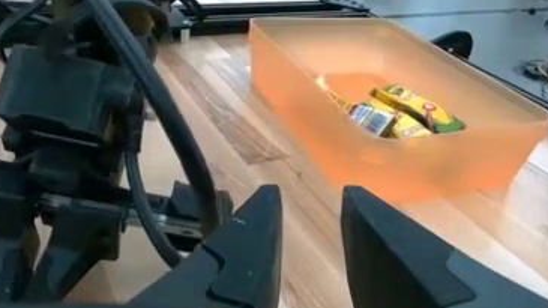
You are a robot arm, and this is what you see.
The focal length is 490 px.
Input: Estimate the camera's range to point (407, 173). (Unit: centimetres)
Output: Point (407, 173) sits about 36.5 centimetres away.
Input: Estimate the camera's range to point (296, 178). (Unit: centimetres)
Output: Point (296, 178) sits about 39.9 centimetres away.
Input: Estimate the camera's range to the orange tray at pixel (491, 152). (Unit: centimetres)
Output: The orange tray at pixel (491, 152) sits about 39.0 centimetres away.
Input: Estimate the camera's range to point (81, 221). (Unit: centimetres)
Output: Point (81, 221) sits about 23.5 centimetres away.
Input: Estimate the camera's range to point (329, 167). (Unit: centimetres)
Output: Point (329, 167) sits about 40.0 centimetres away.
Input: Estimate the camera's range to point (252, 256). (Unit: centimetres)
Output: Point (252, 256) sits about 7.3 centimetres away.
